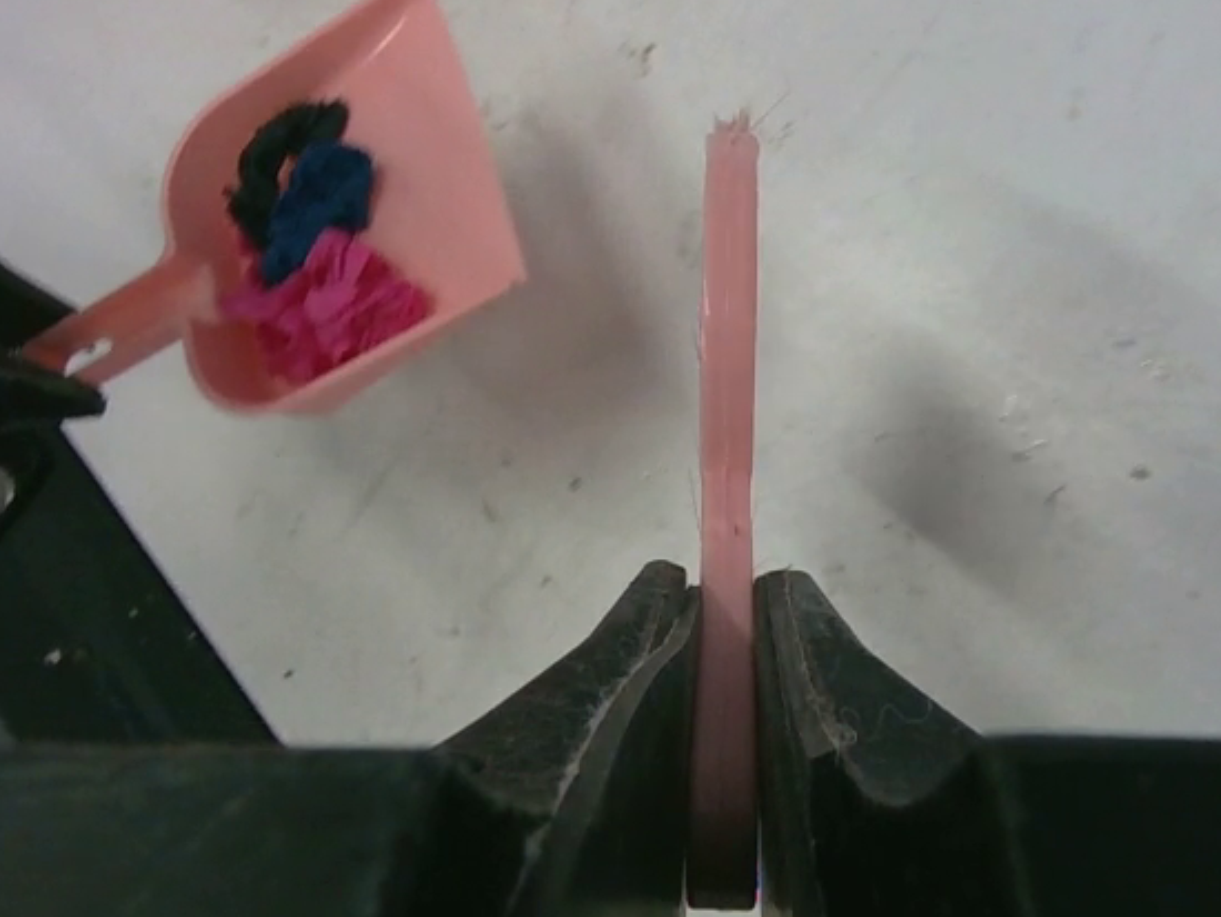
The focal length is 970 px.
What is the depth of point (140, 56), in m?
0.552
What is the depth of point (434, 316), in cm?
32.6
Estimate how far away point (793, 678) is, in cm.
9.8
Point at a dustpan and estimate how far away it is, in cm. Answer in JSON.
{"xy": [380, 63], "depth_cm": 35.8}
